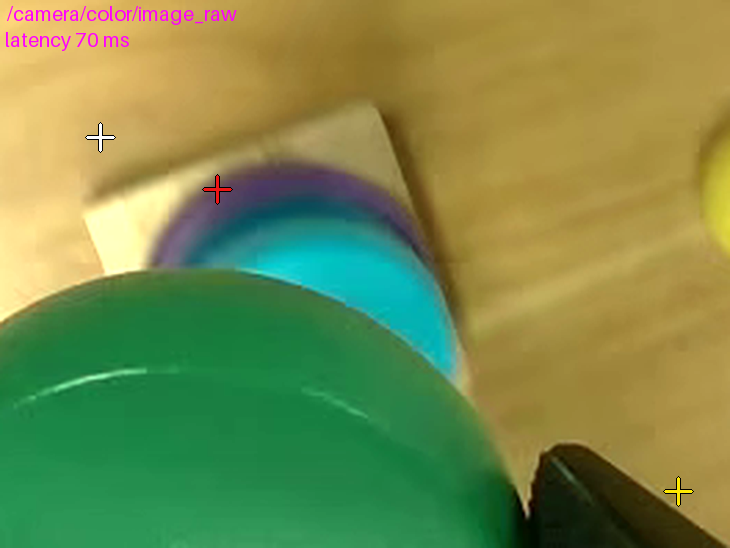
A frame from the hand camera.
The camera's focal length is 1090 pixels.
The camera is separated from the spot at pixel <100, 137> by 296mm.
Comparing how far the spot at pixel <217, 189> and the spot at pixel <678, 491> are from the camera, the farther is the spot at pixel <678, 491>.
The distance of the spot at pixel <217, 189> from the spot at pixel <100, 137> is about 46mm.
